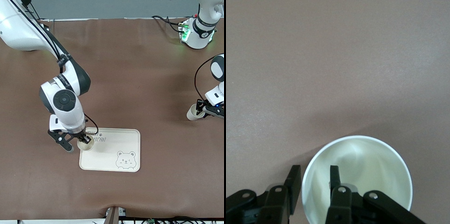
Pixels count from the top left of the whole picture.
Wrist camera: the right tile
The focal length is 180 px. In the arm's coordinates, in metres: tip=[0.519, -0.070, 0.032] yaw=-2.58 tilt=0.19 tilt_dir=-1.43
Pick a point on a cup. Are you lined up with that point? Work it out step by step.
Cup: pixel (366, 170)
Spot straight below the gripper: (314, 182)
Offset right in the image ≈ 0.055 m
Offset up in the image ≈ 0.004 m
Image right, in the arm's axes = (cos(yaw), sin(yaw)) = (cos(-2.58), sin(-2.58)) = (-0.846, -0.533)
Image up, in the arm's axes = (-sin(yaw), cos(yaw)) = (0.533, -0.846)
Move = offset right * image right + offset up * image up = 0.055 * (-0.846, -0.533) + 0.004 * (0.533, -0.846) = (-0.044, -0.033) m
Goal = tip + move = (0.519, -0.070) + (-0.044, -0.033) = (0.475, -0.103) m
Distance to move = sqrt((-0.044)^2 + (-0.033)^2) = 0.055 m
Lined up (within 0.02 m)? 0.055 >= 0.02, so no
